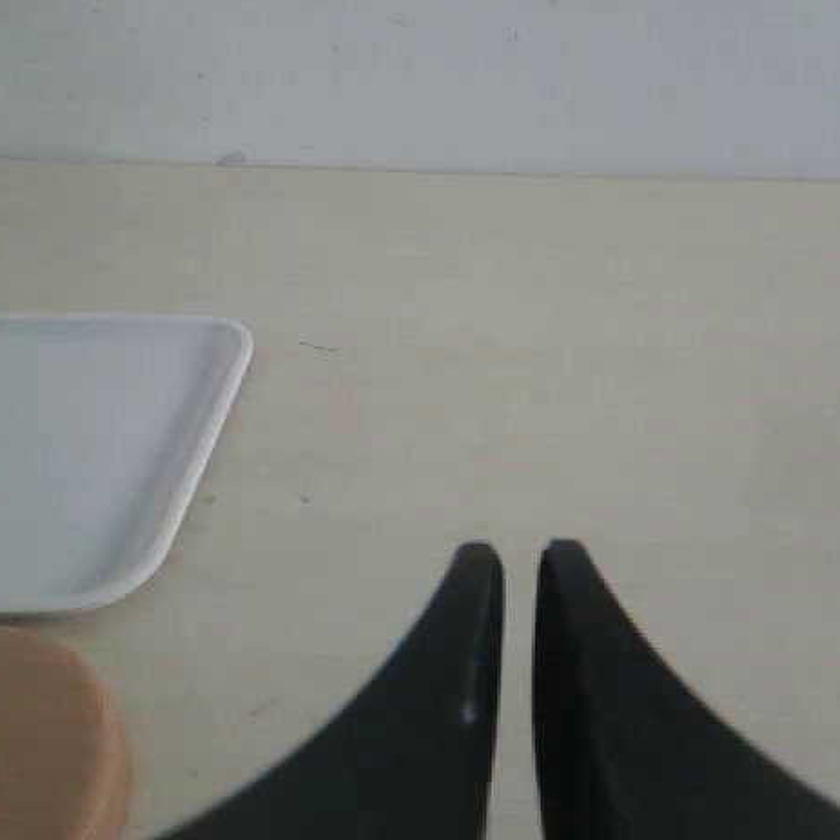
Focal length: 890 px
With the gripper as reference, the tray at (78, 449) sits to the left.
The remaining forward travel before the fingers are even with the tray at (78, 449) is 26.6 centimetres.
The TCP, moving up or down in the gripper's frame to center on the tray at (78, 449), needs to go 10.4 centimetres down.
